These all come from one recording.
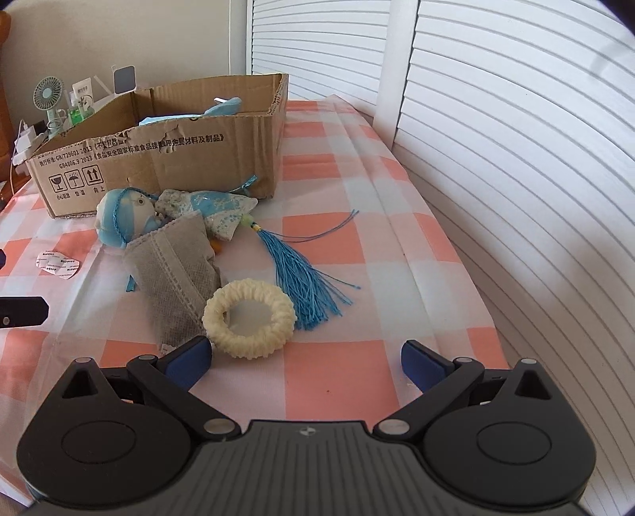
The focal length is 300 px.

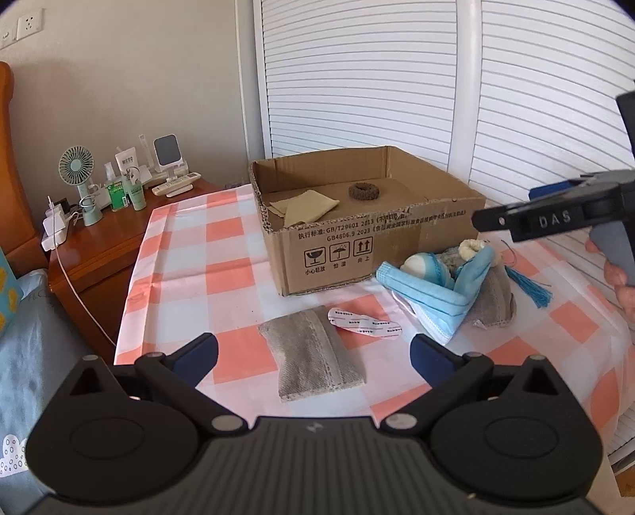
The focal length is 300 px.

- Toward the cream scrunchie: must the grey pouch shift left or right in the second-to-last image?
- Right
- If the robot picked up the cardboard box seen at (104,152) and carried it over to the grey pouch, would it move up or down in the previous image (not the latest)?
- Down
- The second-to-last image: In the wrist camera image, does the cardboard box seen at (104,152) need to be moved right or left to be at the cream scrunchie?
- Right
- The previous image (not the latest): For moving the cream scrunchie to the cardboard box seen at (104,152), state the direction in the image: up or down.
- Up
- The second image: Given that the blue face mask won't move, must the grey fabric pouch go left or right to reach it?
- Right
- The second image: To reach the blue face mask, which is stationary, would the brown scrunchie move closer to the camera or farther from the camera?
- Closer
